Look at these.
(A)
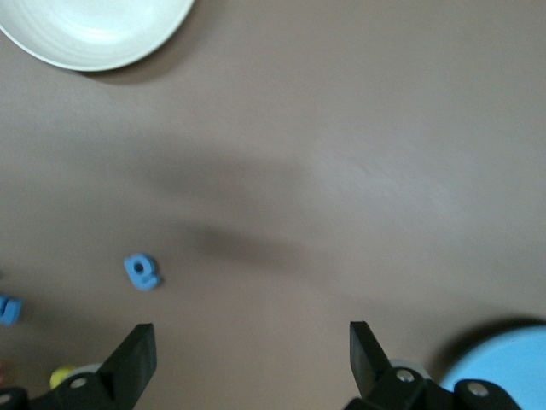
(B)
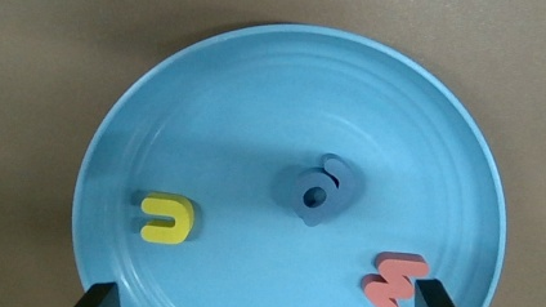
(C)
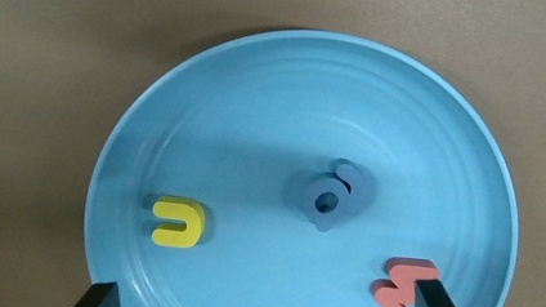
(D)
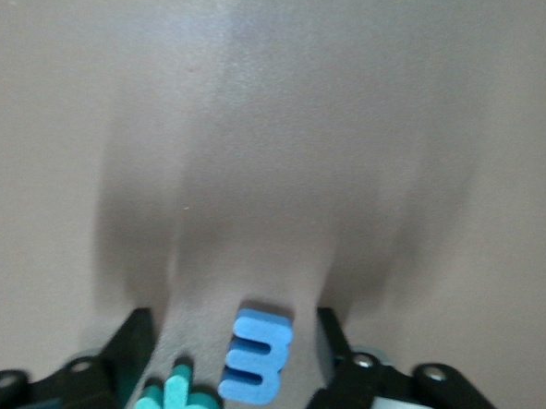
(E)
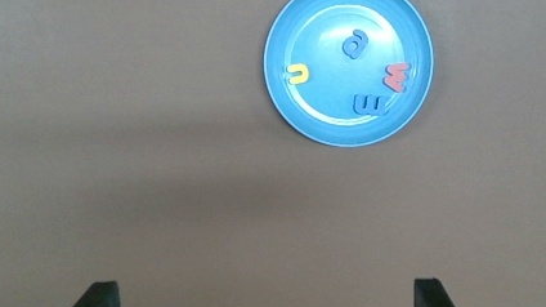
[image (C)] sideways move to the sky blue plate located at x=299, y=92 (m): right by 0.011
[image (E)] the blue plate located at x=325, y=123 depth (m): 0.602
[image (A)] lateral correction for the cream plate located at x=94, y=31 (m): left by 0.145
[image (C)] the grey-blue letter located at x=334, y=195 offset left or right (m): right by 0.027
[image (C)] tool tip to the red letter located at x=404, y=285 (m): 0.108
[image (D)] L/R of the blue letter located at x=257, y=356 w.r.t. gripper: right
